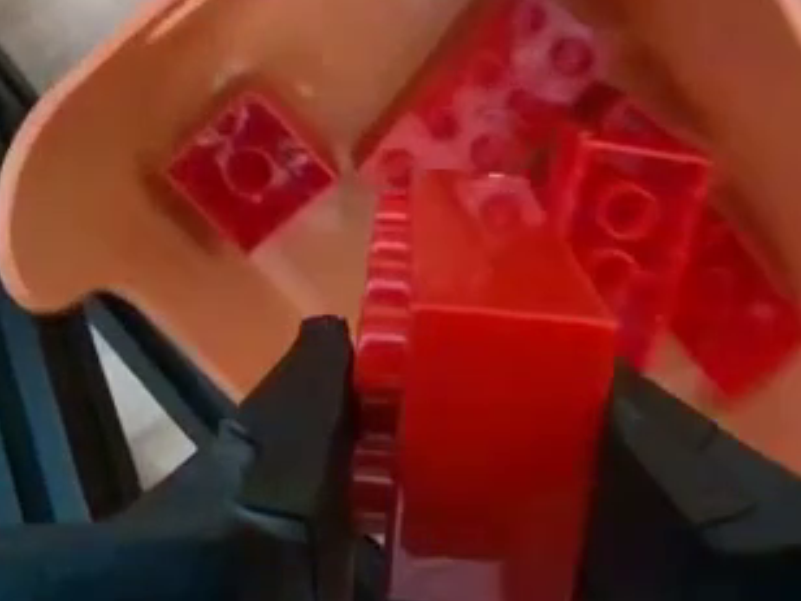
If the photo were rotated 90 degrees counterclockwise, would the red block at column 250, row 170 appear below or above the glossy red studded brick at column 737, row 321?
below

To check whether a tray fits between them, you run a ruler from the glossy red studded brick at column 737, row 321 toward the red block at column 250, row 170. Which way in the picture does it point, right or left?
left

